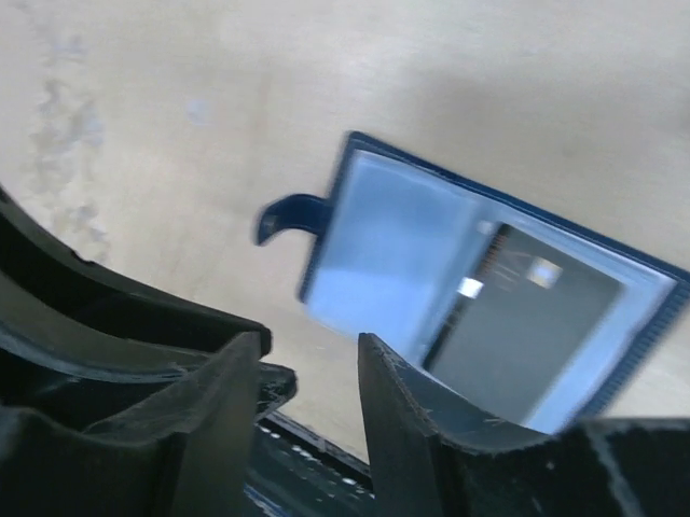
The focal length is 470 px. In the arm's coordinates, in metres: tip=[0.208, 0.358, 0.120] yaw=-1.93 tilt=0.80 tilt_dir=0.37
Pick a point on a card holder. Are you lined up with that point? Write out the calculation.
Card holder: pixel (386, 259)
Where the gripper would land if lowered vertically: (421, 279)
Gap right in the picture: about -0.018 m
Gap up in the picture: about 0.008 m
Picture right, in the arm's axes = (cos(yaw), sin(yaw)) = (cos(-1.93), sin(-1.93)) = (-0.352, -0.936)
Picture up, in the arm's axes = (-sin(yaw), cos(yaw)) = (0.936, -0.352)
Move = gap right * picture right + gap up * picture up = -0.018 * (-0.352, -0.936) + 0.008 * (0.936, -0.352) = (0.014, 0.014) m
Target = tip + move = (0.208, 0.358) + (0.014, 0.014) = (0.222, 0.372) m
Distance to move = sqrt(0.014^2 + 0.014^2) = 0.01980 m
Lined up (within 0.02 m)? 0.01980 < 0.02, so yes
